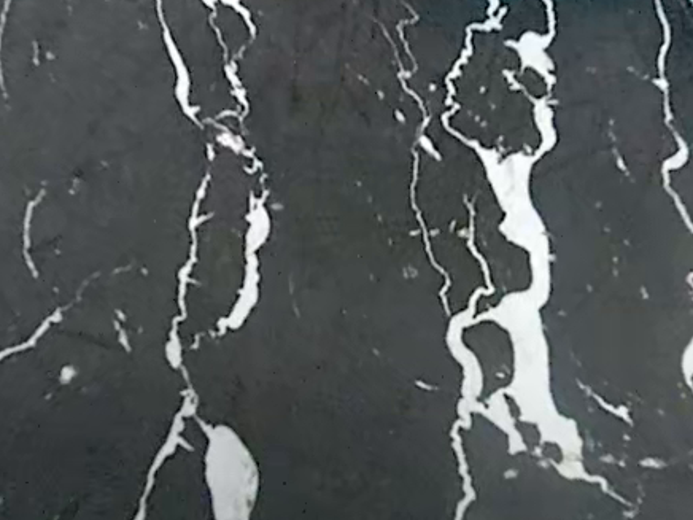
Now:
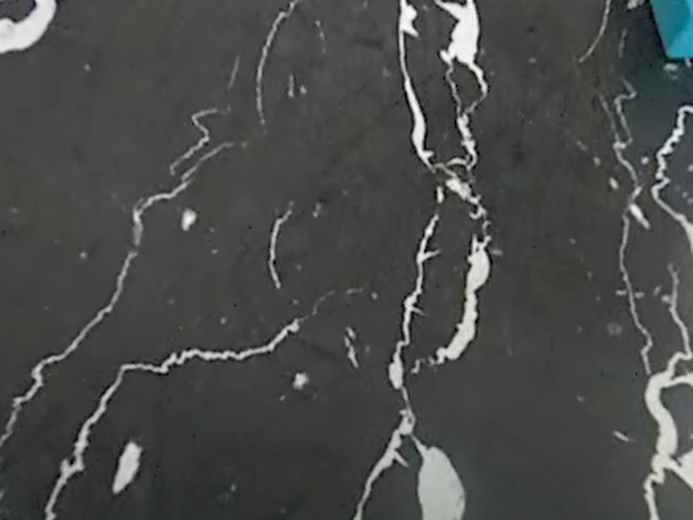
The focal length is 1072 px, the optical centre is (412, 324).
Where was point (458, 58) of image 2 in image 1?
[222, 0]
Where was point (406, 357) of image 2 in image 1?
[183, 333]
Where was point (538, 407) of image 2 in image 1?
[331, 367]
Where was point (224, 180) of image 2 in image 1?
out of view
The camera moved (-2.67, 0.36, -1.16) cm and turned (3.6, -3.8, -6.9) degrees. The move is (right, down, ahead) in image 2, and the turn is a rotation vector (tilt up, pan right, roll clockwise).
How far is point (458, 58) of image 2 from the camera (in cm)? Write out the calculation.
Match in image 1: (222, 0)
Lens distortion: small, but non-square pixels can throw off triangulation
Depth by eye ≈ 22.8 cm
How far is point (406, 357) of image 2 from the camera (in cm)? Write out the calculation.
Match in image 1: (183, 333)
Lens distortion: small
Without the rotation = (183, 333) rotated by (-3.6, 3.8, 6.9) degrees = (252, 377)
Disparity in x = 252 - 406 = -154 px
Pixels from centre = 252 - 412 = -160 px
Depth = (focal length * move right - pixels from centre * move ahead) / disparity = (1072 * (-2.67) - (-160) * (-1.16)) / (-154) = (-2862.24 - 185.6) / (-154) = -3047.84 / (-154) = 19.8 cm
